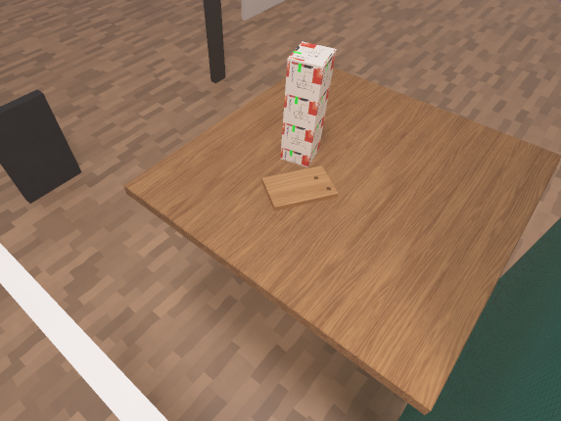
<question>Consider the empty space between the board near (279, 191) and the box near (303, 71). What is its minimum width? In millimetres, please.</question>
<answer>around 15mm</answer>
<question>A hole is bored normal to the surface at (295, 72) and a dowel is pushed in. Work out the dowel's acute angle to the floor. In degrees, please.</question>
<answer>around 0 deg</answer>
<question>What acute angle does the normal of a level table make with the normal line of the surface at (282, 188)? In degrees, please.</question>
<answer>around 0 deg</answer>
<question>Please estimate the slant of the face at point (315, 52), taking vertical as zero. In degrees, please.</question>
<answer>around 90 deg</answer>
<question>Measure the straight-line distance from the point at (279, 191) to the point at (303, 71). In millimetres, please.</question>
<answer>around 240mm</answer>
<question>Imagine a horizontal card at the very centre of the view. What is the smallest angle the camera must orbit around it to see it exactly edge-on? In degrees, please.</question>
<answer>around 48 deg</answer>
